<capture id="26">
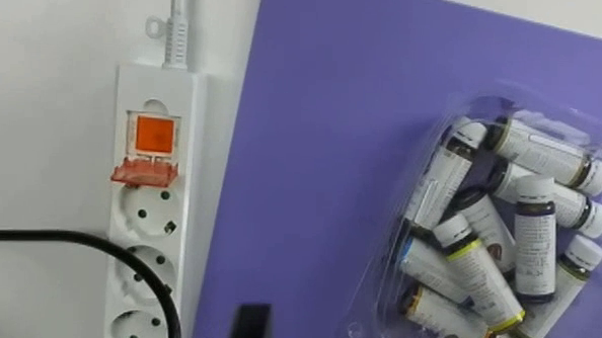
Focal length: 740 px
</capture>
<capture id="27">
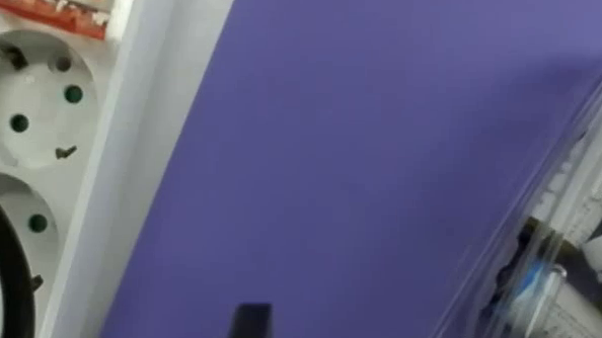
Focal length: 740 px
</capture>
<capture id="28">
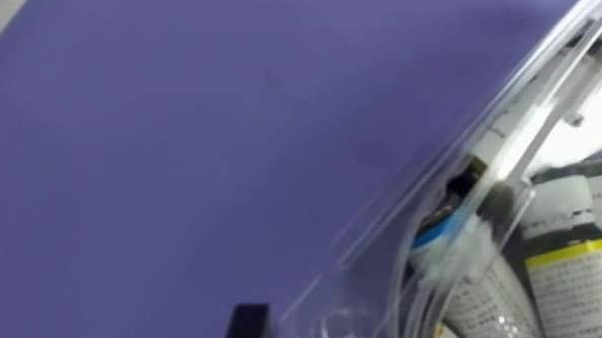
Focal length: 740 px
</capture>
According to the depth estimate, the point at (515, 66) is 9.6 inches from the camera.
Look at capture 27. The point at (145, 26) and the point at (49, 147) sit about 1.9 inches from each other.
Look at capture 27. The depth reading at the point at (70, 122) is 9.2 inches.
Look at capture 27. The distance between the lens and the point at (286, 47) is 10.3 inches.
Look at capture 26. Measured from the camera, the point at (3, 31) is 18.8 inches away.
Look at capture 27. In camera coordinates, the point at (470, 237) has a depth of 10.2 inches.
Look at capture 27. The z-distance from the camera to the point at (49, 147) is 9.2 inches.
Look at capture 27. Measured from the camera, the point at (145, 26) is 9.4 inches away.
